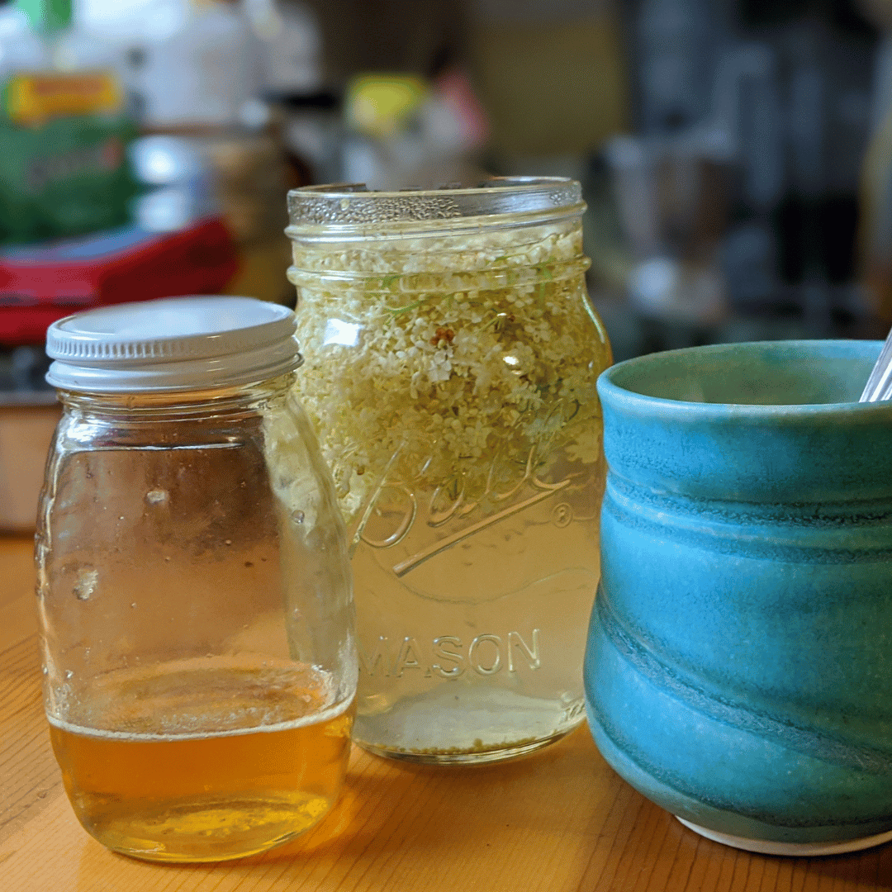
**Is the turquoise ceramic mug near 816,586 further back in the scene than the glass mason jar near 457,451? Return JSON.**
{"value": false}

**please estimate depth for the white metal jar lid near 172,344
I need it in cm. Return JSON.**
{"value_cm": 48}

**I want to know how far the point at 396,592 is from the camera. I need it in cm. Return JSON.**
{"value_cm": 56}

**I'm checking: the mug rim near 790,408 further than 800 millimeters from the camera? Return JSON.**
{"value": false}

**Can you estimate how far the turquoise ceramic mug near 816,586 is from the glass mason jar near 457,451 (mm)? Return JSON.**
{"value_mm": 125}

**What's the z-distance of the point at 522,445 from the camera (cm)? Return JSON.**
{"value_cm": 55}

